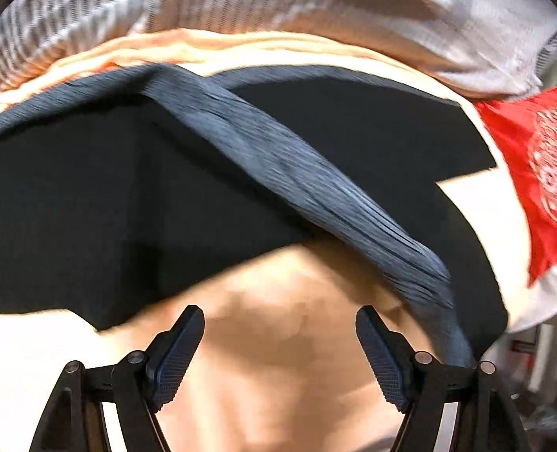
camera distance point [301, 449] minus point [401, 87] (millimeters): -123
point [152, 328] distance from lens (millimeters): 131
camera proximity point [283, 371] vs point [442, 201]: point [283, 371]
